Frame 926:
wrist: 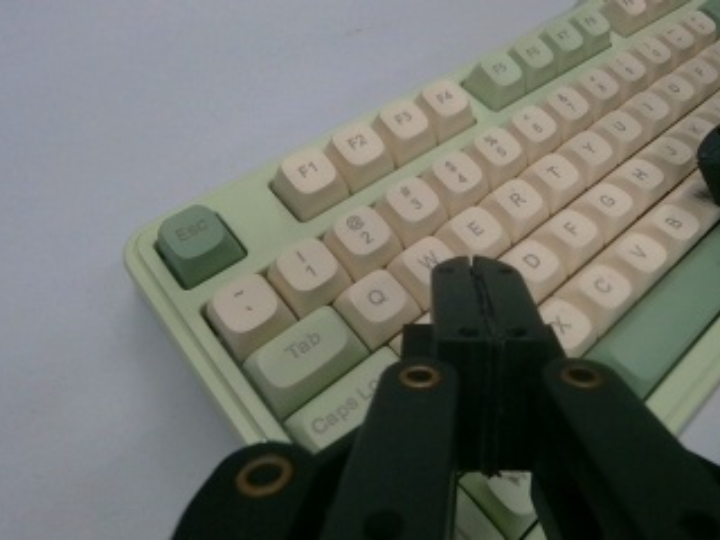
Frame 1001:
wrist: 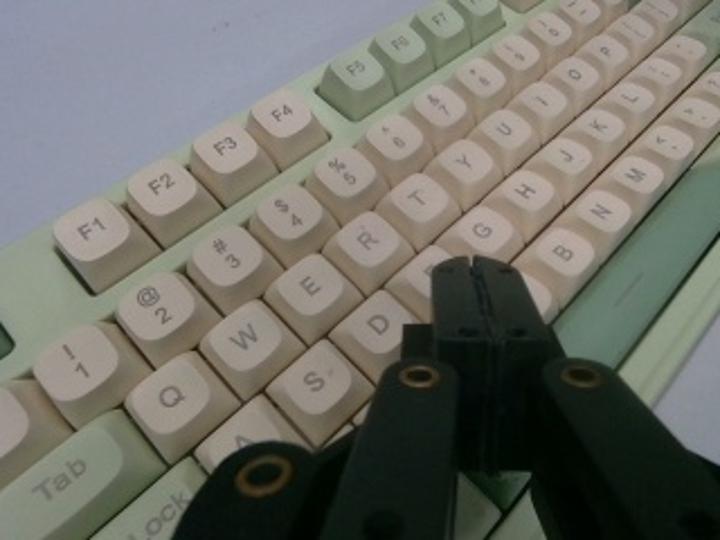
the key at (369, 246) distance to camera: 12.5 centimeters
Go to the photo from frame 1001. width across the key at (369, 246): 1.7 centimeters
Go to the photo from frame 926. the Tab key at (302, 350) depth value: 12.2 centimeters
